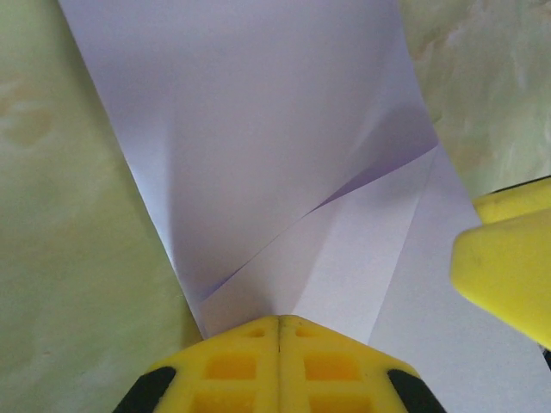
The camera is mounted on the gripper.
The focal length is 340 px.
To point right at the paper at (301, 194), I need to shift 0 inches right and 1 inch up.
